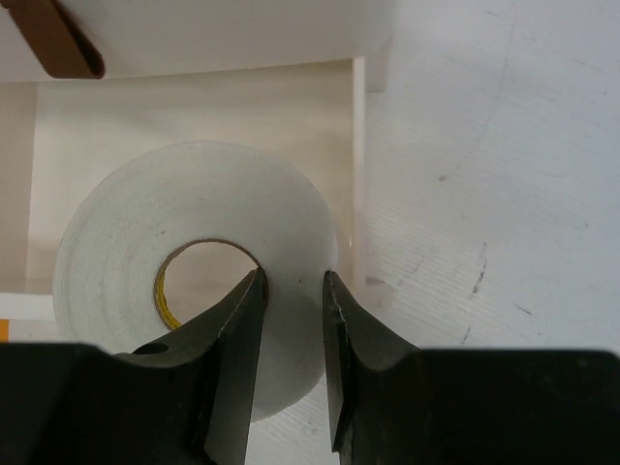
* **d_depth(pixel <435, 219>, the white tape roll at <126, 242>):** 10.6 centimeters
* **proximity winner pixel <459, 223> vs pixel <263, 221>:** pixel <263, 221>
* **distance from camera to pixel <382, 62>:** 22.0 centimeters
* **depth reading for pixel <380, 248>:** 24.8 centimeters
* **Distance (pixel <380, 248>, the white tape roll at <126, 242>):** 15.7 centimeters
